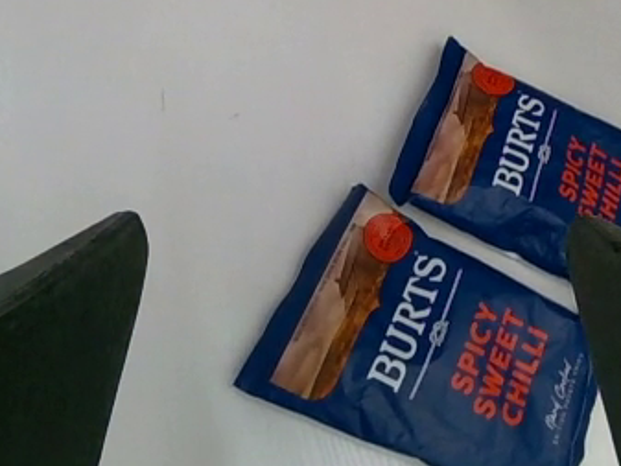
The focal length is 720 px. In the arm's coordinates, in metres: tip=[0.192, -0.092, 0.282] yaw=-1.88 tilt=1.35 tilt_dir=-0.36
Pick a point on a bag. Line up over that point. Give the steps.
Bag: pixel (398, 341)
Where the gripper would land: (256, 404)
Error right in the picture ≈ 0.073 m
Error up in the picture ≈ 0.032 m
Picture right, in the arm's axes = (cos(yaw), sin(yaw)) = (cos(-1.88), sin(-1.88)) = (-0.304, -0.953)
Picture up, in the arm's axes = (-sin(yaw), cos(yaw)) = (0.953, -0.304)
Move = error right * picture right + error up * picture up = 0.073 * (-0.304, -0.953) + 0.032 * (0.953, -0.304) = (0.008, -0.079) m
Goal = tip + move = (0.192, -0.092) + (0.008, -0.079) = (0.200, -0.171) m
Distance to move = sqrt(0.008^2 + (-0.079)^2) = 0.079 m
Already lined up (within 0.02 m)? 0.079 >= 0.02, so no
